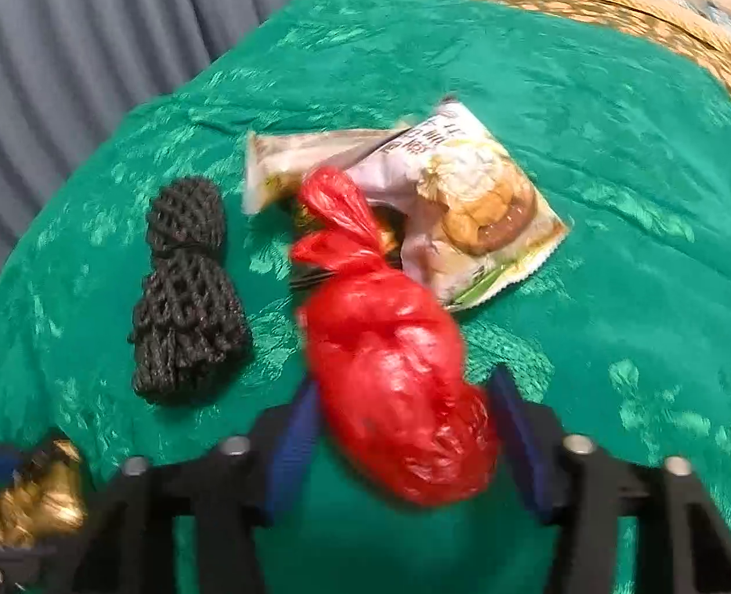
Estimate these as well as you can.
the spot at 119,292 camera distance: 18.1 cm.
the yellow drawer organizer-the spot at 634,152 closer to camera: No yellow drawer organizer in this image.
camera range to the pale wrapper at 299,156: 14.8 cm.
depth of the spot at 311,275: 13.0 cm.
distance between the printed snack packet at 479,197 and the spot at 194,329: 11.5 cm.
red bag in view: 1.
